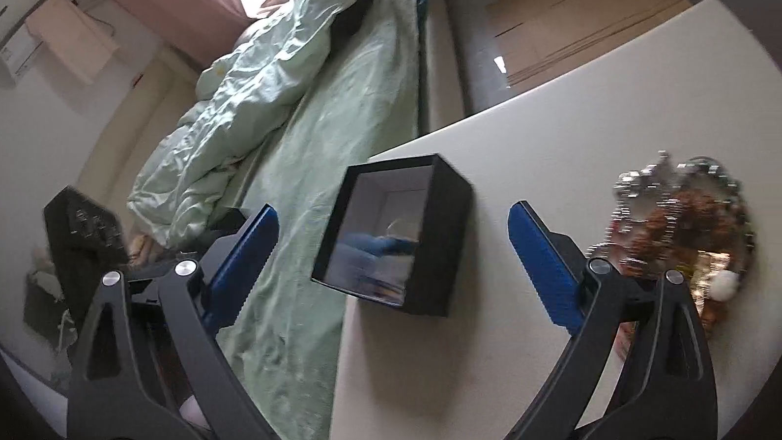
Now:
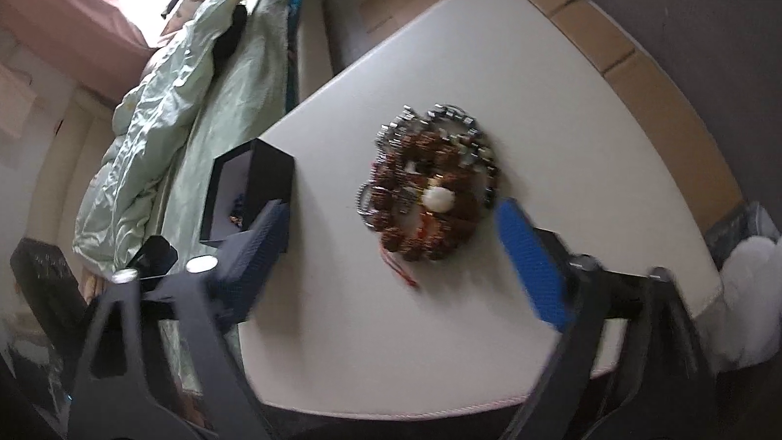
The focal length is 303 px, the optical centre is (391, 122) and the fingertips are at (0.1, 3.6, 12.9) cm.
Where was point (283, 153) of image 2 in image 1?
[460, 178]
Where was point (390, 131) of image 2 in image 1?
[640, 180]
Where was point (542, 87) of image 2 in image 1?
out of view
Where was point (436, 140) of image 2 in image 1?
[712, 206]
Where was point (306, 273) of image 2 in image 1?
[480, 351]
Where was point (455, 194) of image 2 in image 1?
[737, 280]
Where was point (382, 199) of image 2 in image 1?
[636, 276]
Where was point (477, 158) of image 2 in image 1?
[742, 232]
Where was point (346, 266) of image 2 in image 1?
[550, 353]
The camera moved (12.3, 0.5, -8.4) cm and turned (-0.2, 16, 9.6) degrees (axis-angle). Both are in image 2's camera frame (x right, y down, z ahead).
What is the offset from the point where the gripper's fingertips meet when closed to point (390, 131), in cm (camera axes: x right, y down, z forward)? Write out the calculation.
Match in image 1: (640, 180)
Lens distortion: too large to triangulate
Estimated depth ≈ 27.0 cm
Right of the camera = (x − centre x) × depth / focal length = (390 − 391) × 27.0 / 303 = -0.1 cm
Down from the camera = (y − centre y) × depth / focal length = (131 − 122) × 27.0 / 303 = 0.8 cm
From the fingertips = (right, down, depth) − fingertips = (-0.1, 0.8, 27.0) − (0.1, 3.6, 12.9) = (-0.2, -2.8, 14.1) cm
Would the fingertips close on that exact spot? no
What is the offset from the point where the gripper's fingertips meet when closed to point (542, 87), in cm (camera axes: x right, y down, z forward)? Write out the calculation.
Match in image 1: out of view, so can't triangulate
Estimated depth ≈ 20.8 cm
Right of the camera ≈ 11.5 cm
Down from the camera ≈ -2.6 cm
From the fingertips = (right, down, depth) − fingertips = (11.5, -2.6, 20.8) − (0.1, 3.6, 12.9) = (11.4, -6.2, 7.9) cm
Would the fingertips close on that exact spot? no
